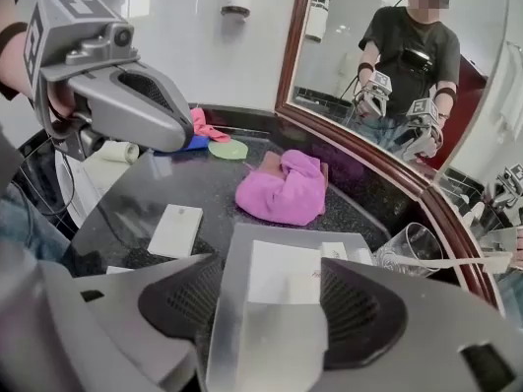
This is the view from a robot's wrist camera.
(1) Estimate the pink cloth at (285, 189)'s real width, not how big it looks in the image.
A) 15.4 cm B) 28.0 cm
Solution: A) 15.4 cm
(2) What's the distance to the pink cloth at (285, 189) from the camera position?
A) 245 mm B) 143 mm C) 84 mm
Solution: A) 245 mm
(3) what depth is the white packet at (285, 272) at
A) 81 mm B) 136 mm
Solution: B) 136 mm
